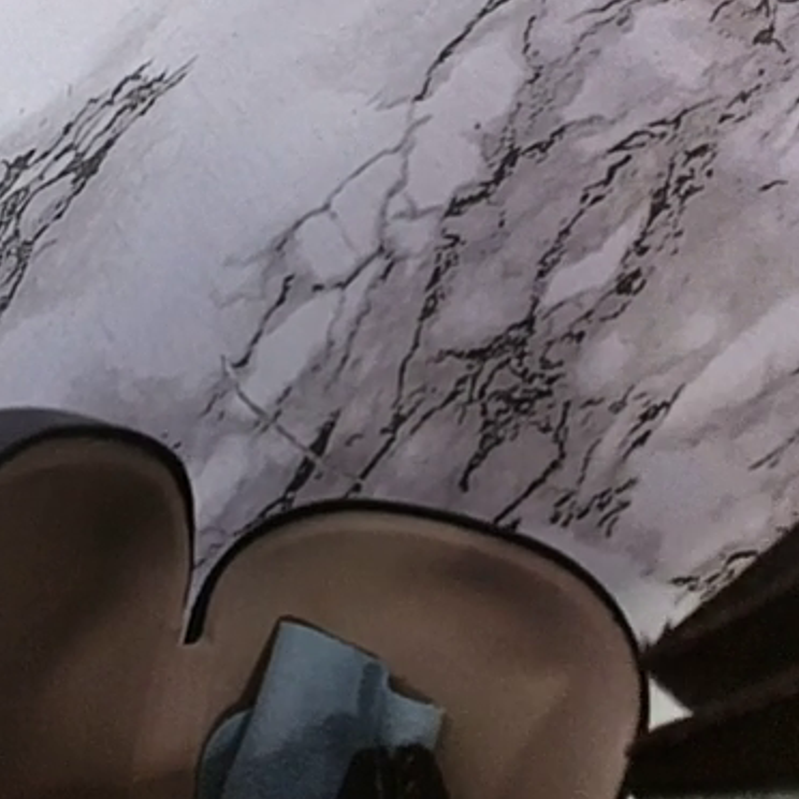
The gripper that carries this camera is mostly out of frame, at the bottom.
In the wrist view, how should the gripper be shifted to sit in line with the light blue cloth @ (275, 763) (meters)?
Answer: left by 0.015 and up by 0.009
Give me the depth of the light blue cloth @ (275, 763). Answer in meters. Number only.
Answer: 0.085
